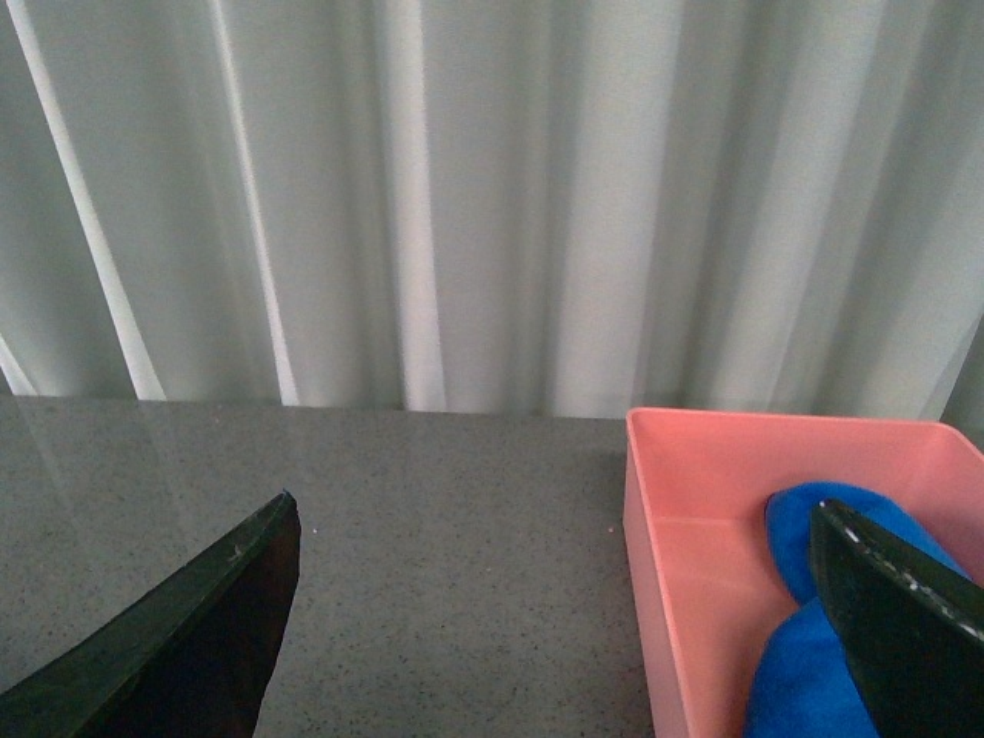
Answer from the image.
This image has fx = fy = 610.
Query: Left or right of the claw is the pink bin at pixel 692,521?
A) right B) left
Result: A
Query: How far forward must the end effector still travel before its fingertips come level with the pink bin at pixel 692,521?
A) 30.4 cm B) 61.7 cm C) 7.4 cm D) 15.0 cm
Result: A
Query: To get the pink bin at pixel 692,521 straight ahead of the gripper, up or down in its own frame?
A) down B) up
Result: A
